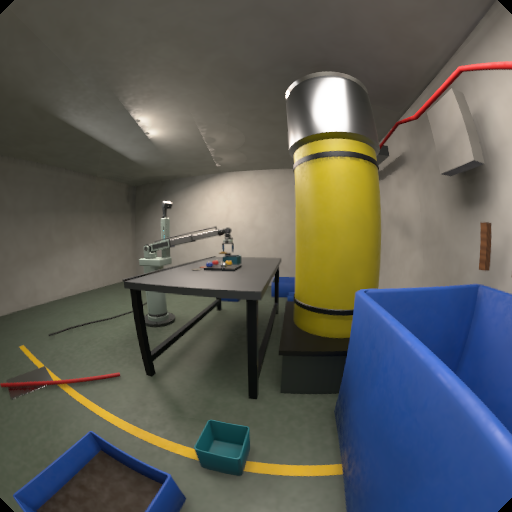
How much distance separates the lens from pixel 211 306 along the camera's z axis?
2.810 metres

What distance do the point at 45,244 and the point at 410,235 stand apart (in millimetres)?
5962

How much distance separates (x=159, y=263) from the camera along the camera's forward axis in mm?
2374

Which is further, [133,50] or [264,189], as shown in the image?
[264,189]

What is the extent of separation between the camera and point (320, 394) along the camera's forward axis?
1.264 meters

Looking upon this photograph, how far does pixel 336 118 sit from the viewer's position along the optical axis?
1202 mm

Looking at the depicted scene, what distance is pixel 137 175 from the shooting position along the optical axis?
436.9cm

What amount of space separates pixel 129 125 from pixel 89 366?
2905mm

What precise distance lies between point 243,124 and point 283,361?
2.838m

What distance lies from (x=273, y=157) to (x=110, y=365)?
4157 millimetres

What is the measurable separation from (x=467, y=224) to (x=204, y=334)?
2.857 meters

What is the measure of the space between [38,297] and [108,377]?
10.307 feet

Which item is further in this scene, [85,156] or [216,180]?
[216,180]

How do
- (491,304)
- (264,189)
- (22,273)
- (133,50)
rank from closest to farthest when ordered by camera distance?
1. (491,304)
2. (133,50)
3. (22,273)
4. (264,189)

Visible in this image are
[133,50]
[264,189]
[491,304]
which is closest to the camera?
[491,304]

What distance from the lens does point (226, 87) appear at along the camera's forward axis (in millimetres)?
1695

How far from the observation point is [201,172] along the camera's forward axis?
185.56 inches

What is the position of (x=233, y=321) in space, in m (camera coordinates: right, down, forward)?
(-0.301, 0.877, 2.739)

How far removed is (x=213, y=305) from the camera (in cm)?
288.4

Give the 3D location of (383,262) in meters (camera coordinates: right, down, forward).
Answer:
(2.029, 0.103, 2.959)

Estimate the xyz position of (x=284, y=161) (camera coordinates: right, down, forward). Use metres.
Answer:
(0.590, -1.957, 4.072)

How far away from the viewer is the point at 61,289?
302.6 cm

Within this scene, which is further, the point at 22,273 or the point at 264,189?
the point at 264,189
